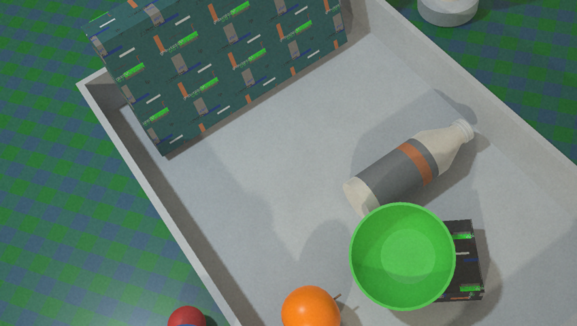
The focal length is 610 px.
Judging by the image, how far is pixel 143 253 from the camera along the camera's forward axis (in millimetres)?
760

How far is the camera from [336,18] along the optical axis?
836 millimetres

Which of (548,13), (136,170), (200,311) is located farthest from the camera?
(548,13)

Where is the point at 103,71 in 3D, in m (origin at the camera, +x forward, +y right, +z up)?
(0.820, -0.248, 0.122)

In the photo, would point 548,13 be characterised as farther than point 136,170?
Yes

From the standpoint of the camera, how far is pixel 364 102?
0.83 meters

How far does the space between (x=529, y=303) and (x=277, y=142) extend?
361mm

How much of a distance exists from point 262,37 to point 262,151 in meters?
0.15

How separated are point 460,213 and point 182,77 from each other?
0.38m

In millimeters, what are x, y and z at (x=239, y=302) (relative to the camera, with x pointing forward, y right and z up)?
(710, -56, -162)

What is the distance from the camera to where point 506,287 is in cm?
68.0

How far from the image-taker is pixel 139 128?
0.86 m

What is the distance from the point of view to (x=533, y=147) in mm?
701

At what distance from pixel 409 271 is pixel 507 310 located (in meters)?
0.11

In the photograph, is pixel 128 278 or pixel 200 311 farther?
pixel 128 278

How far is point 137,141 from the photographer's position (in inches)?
33.23

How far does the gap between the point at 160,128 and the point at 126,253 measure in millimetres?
163

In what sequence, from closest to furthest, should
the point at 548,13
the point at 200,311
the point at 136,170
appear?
1. the point at 200,311
2. the point at 136,170
3. the point at 548,13

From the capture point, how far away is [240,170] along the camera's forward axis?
2.624 ft

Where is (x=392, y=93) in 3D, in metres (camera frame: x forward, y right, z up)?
(0.832, 0.142, 0.095)

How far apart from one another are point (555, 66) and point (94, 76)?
61.8 centimetres

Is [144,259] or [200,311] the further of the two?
[144,259]

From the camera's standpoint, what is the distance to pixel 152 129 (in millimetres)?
777
